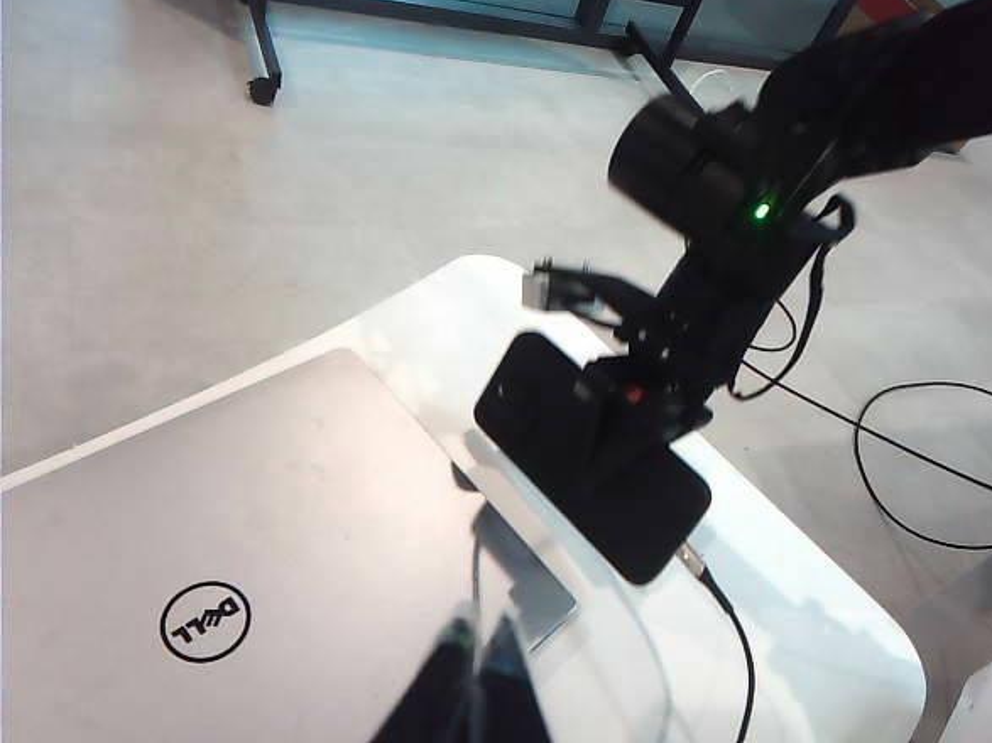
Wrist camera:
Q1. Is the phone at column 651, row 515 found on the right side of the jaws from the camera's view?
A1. Yes.

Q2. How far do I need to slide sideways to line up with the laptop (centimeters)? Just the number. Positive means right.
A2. -15.4

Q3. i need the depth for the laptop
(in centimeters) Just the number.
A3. 41.2

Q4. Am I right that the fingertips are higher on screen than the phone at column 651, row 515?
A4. No.

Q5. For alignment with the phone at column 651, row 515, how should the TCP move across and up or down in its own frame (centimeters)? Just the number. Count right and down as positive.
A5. 6.3, 23.2

